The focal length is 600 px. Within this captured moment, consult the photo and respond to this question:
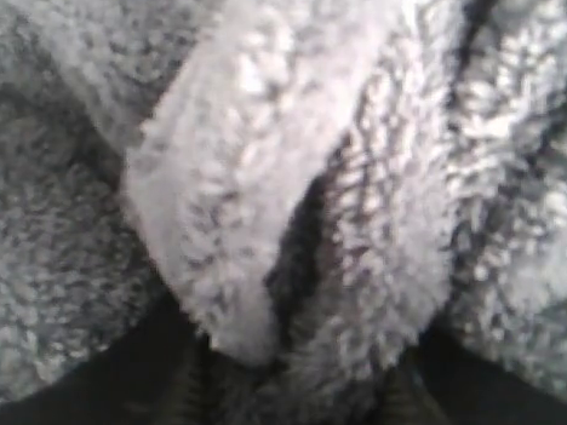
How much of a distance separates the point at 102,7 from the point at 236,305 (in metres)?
0.056

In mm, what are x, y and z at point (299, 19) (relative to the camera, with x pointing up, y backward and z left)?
(22, -67, -2)

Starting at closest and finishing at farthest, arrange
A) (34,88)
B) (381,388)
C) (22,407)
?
(22,407)
(381,388)
(34,88)

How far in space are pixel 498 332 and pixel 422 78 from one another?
0.037 m

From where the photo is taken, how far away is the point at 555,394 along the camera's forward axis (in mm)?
82

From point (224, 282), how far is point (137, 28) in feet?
0.157

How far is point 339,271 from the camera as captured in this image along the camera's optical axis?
0.264 ft

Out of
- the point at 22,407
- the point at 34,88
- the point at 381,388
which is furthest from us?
the point at 34,88

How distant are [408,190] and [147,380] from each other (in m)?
0.040

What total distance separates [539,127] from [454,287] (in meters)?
0.025

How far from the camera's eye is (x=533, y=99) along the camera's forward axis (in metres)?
0.076

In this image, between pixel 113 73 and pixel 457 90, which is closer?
pixel 457 90

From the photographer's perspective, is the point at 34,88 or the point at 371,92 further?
the point at 34,88

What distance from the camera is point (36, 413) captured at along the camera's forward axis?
0.063m

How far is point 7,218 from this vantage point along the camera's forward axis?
10.6 centimetres

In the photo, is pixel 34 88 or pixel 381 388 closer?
pixel 381 388

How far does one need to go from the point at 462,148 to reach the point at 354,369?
0.110 ft

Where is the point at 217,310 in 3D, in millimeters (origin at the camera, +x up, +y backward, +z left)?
(-13, -82, 9)

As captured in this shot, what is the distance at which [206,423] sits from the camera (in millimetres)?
92

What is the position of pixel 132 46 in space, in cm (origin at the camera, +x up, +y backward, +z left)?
(2.8, -9.9, 2.5)

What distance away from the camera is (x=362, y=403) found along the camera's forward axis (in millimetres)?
87

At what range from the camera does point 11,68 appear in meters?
0.108

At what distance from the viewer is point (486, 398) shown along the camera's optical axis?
6.9 cm
